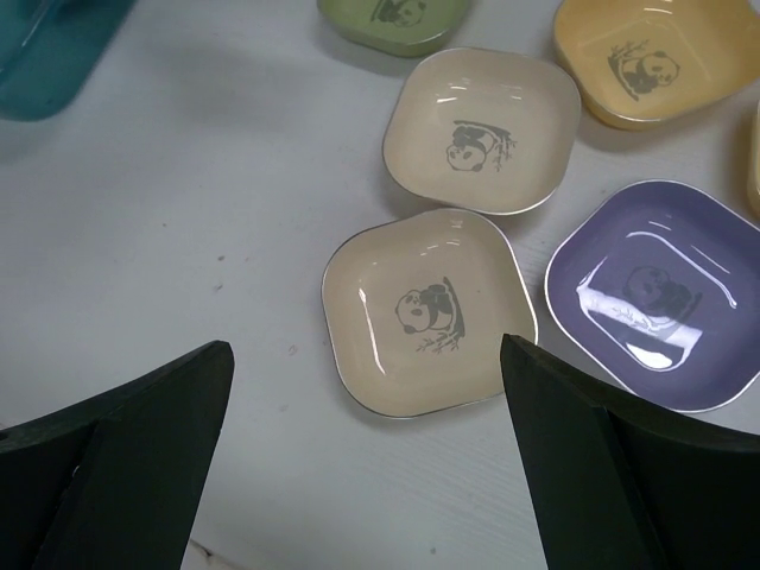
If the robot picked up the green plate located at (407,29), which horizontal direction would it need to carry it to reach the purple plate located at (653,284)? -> Right
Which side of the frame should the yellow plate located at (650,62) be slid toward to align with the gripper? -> Left
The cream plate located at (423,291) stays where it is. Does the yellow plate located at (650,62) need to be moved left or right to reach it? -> Left
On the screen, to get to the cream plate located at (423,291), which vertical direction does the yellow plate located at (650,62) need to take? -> Down
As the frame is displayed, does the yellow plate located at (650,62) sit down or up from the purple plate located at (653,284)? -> Up
